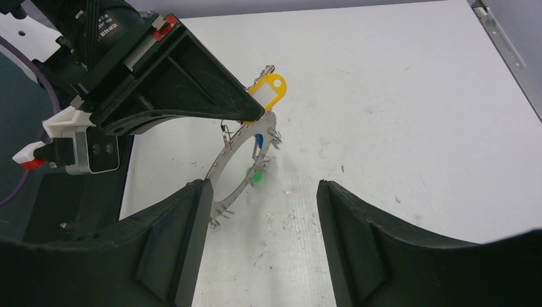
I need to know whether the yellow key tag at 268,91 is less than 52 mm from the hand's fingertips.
no
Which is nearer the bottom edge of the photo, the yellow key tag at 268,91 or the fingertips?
the fingertips
